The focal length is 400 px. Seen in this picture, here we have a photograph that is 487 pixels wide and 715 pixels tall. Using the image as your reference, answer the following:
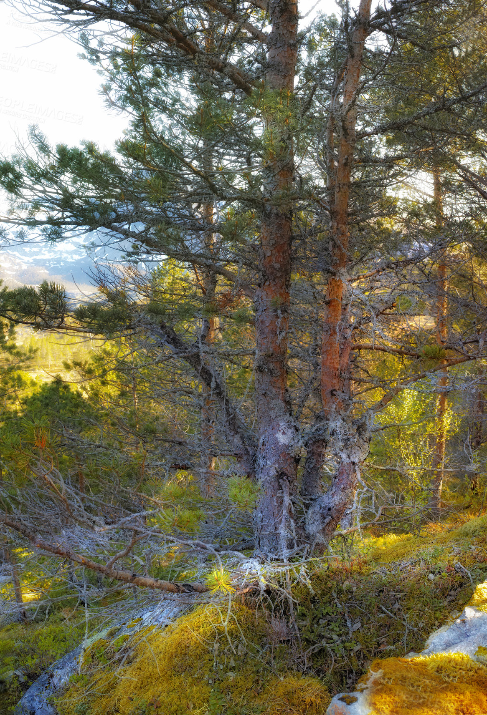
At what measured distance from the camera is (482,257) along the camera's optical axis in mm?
5516

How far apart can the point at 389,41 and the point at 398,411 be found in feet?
18.4

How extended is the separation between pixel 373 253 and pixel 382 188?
865 mm

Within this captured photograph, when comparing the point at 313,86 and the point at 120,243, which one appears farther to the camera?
the point at 120,243

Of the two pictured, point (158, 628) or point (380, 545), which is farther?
point (380, 545)

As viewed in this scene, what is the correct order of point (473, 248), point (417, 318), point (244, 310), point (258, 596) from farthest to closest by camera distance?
point (417, 318) → point (473, 248) → point (244, 310) → point (258, 596)

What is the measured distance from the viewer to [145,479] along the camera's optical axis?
512 centimetres

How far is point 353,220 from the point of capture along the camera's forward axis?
4.87 metres

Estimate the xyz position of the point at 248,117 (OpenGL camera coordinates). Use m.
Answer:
(0.04, 2.02, -3.38)

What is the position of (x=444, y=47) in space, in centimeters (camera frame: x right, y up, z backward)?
(182, 281, -364)

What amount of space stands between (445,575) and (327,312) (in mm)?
2579

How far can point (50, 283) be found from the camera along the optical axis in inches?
151

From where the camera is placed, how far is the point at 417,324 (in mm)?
5461

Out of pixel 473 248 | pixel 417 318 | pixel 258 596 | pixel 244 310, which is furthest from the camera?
pixel 417 318

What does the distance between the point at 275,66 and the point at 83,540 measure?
481 cm

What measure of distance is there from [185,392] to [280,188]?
99.7 inches

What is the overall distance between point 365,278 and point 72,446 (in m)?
3.89

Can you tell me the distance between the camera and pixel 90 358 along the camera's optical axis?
34.2ft

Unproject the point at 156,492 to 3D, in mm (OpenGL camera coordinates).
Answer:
(-1219, -1891, -5617)

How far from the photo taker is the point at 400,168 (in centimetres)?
474

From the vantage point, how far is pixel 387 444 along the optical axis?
36.0 ft

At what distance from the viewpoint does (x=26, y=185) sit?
3.93 meters

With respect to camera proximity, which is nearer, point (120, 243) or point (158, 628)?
point (158, 628)
